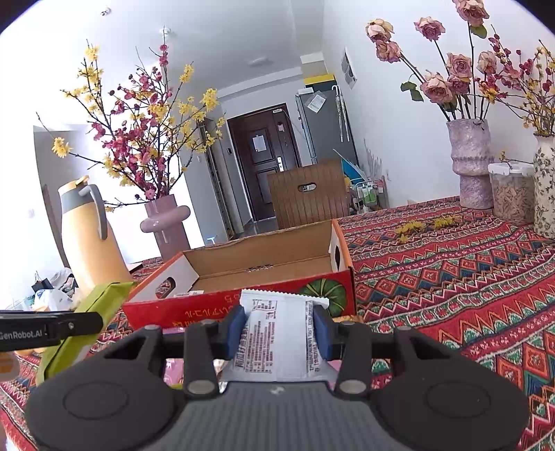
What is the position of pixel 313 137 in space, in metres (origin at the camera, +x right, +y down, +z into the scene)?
(0.429, -1.368, 2.902)

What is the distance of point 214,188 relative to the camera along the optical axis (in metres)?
3.547

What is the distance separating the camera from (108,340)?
35.7cm

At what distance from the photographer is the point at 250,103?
4094mm

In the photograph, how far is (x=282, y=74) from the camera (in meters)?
3.715

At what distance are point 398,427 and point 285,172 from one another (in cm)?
133.2

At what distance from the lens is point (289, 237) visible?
0.487m

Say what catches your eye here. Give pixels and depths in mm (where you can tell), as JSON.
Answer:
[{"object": "white snack packet", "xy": [277, 333], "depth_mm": 114}, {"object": "clear jar", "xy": [512, 195]}]

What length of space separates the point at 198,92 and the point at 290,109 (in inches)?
64.78

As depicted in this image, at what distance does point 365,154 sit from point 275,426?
271.4 centimetres

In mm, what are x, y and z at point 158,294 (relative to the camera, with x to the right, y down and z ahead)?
(-209, 76, 412)

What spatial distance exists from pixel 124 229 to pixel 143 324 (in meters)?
3.075

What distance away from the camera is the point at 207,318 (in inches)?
11.87

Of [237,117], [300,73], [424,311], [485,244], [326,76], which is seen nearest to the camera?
[424,311]

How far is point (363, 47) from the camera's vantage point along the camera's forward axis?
1302 millimetres

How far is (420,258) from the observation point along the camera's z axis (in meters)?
0.378

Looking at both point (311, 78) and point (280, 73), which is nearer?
point (311, 78)

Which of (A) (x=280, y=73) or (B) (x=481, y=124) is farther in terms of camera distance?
(A) (x=280, y=73)
